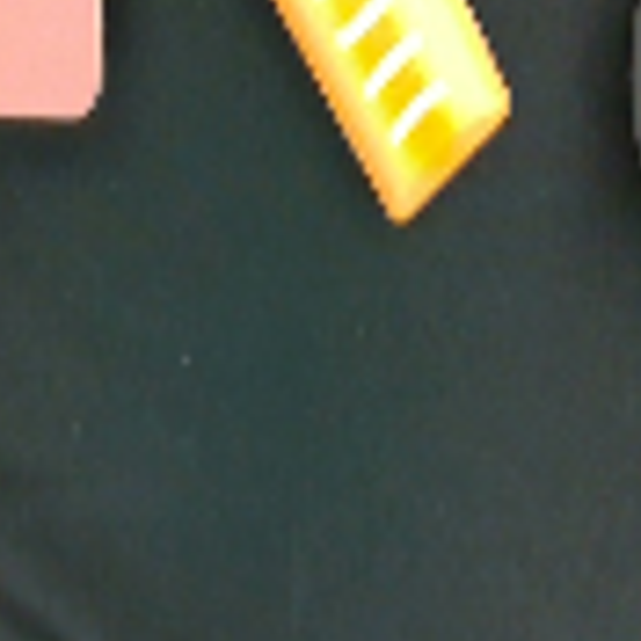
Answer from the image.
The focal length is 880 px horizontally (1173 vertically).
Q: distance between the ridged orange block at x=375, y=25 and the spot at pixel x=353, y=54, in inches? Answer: ~0.4 inches.
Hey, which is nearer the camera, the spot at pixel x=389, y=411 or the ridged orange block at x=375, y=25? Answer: The ridged orange block at x=375, y=25.
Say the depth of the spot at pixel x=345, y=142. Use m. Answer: ~0.299 metres.
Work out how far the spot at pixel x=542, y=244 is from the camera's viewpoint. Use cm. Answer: ~31.3 centimetres.
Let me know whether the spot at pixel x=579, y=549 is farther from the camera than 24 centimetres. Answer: Yes.
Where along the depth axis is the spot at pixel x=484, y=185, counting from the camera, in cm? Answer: ~30.5 centimetres.
